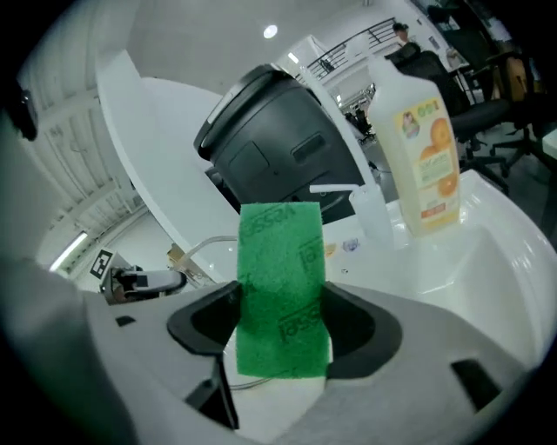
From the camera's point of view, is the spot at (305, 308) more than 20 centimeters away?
No.
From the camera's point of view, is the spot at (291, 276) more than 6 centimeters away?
Yes.
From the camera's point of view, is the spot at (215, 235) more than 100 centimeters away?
No.
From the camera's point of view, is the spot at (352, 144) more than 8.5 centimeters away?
Yes.
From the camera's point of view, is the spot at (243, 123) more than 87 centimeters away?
No.
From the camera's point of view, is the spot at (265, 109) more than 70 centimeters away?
No.
